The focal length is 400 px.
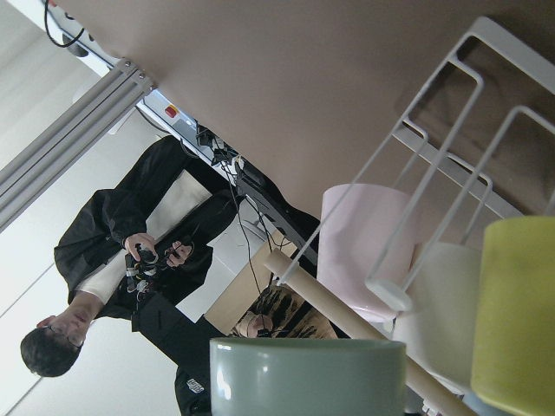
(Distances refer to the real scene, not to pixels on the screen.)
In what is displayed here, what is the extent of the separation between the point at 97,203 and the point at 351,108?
134.6cm

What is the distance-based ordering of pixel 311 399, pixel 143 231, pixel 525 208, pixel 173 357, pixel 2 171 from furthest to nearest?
pixel 143 231 > pixel 173 357 > pixel 2 171 > pixel 525 208 > pixel 311 399

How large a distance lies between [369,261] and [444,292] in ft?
0.168

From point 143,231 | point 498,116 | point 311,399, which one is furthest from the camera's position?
point 143,231

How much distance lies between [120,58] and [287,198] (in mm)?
386

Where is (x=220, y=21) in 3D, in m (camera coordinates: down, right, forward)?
(-0.190, -0.058, 0.405)

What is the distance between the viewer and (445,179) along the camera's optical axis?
1.198ft

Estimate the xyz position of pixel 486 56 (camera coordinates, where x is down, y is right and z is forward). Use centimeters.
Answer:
(-9.2, 12.4, 24.1)

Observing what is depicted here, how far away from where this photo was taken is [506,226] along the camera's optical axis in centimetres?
19.5

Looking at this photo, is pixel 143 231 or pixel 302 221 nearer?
pixel 302 221

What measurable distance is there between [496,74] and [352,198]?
0.116 metres

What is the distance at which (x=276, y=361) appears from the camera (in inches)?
5.28

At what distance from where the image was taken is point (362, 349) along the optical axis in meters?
0.139

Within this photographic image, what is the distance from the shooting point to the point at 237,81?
487 millimetres

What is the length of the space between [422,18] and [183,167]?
1.420 metres

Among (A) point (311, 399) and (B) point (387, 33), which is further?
(B) point (387, 33)

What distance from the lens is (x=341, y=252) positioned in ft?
0.897

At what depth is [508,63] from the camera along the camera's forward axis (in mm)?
234

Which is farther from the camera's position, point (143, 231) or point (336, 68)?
point (143, 231)

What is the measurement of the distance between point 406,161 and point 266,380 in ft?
0.978

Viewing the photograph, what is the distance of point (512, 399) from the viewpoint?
16.8cm

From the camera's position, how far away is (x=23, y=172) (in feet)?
2.060

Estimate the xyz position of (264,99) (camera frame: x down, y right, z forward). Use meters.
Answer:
(-0.132, -0.016, 0.479)
